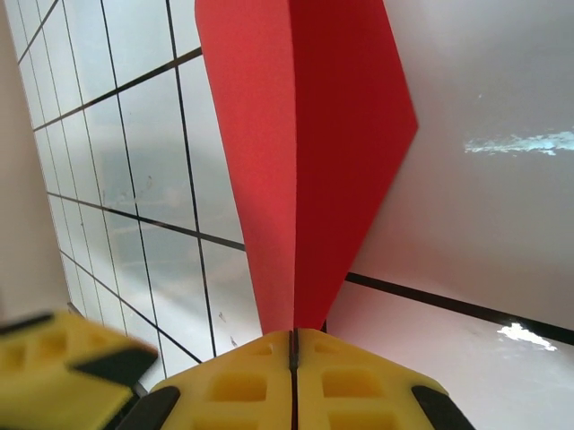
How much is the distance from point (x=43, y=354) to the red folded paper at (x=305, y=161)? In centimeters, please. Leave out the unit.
10.9
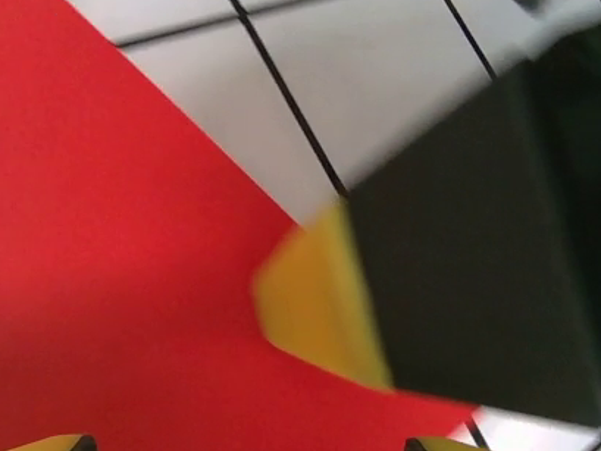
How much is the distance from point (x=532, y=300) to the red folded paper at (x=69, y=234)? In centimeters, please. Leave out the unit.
12.7
